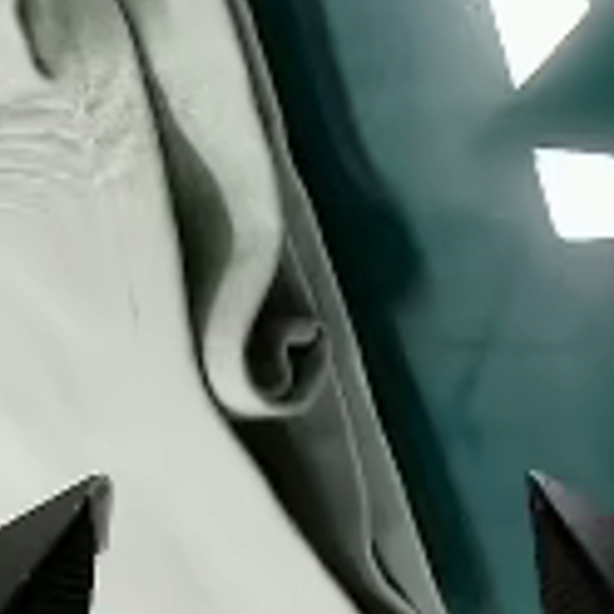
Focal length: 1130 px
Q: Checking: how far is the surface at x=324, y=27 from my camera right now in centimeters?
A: 20.1
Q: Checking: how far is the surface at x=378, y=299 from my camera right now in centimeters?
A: 22.6
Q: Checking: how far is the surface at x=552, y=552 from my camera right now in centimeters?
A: 15.1
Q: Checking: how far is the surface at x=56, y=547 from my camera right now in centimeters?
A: 14.1
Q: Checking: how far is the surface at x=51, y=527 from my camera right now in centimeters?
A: 14.5
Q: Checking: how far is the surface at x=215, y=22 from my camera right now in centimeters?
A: 20.0
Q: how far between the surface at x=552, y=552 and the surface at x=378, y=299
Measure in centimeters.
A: 8.5
